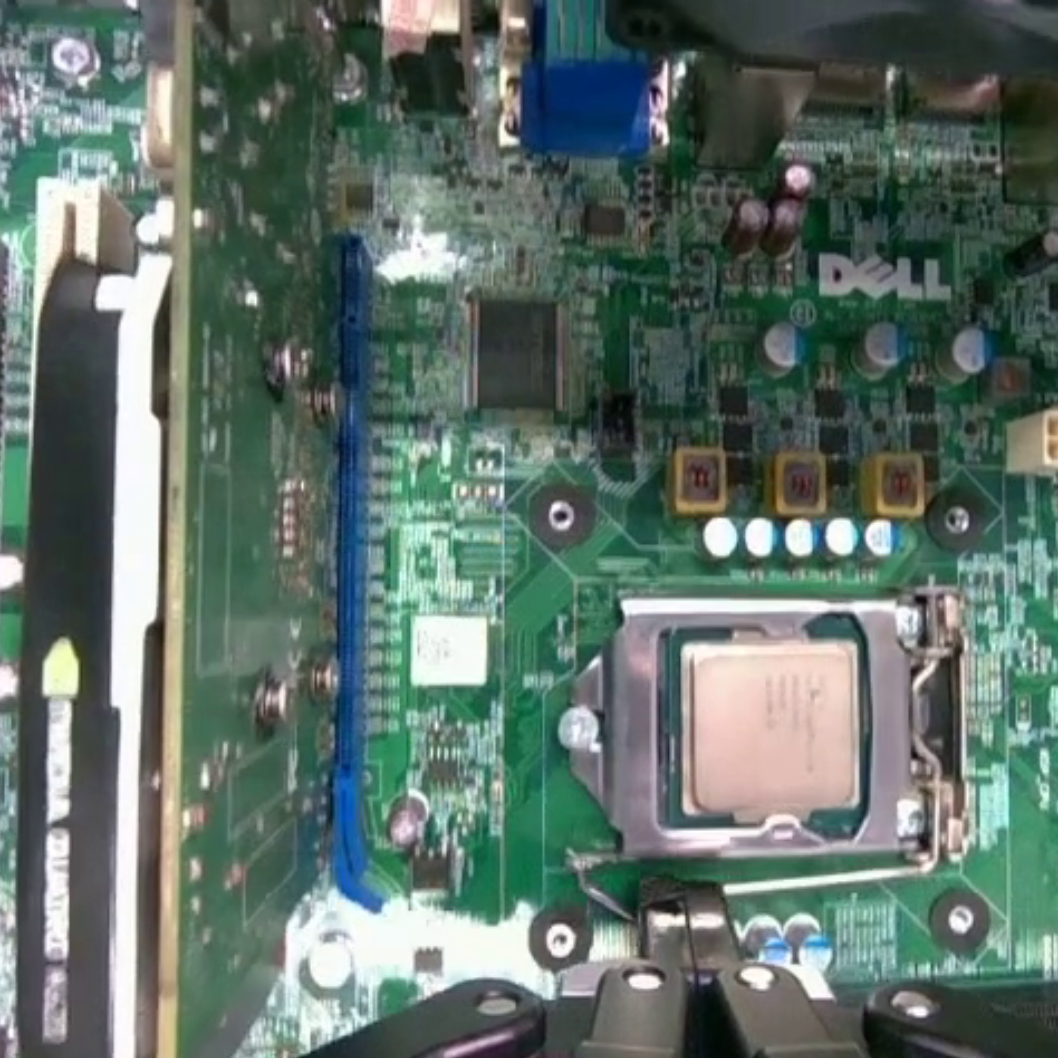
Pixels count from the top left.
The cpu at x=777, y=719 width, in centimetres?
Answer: That'd be about 3.1 cm.
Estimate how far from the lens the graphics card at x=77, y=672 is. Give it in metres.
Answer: I'd estimate 0.083 m.
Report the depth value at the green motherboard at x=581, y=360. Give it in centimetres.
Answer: It's about 16.1 cm away.
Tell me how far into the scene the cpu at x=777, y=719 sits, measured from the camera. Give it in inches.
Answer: Around 6.2 in.
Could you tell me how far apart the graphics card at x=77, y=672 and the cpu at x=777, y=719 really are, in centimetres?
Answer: Just about 11.0 cm.
